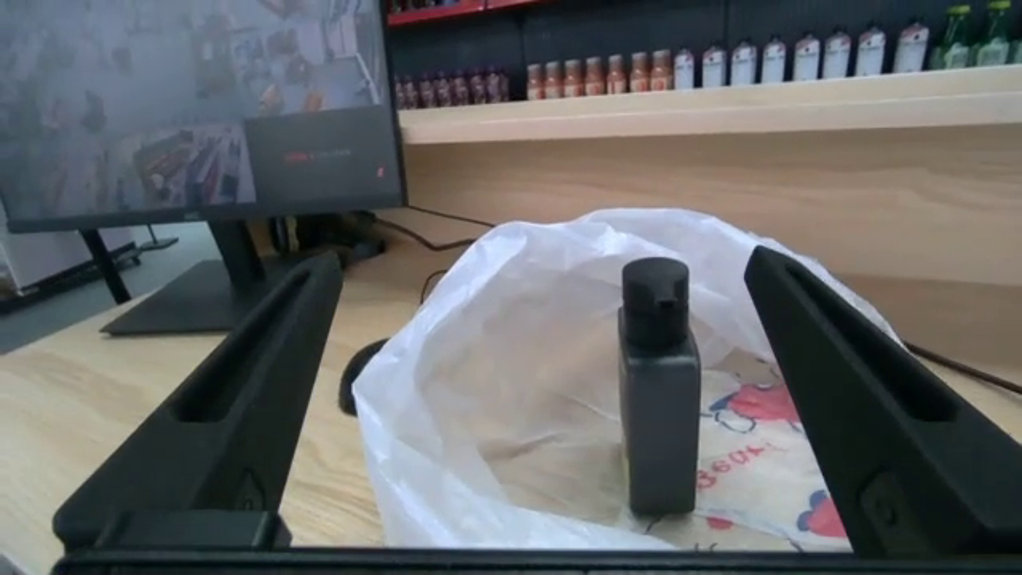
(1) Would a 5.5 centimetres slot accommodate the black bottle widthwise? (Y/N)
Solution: Y
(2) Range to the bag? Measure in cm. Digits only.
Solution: 33.4
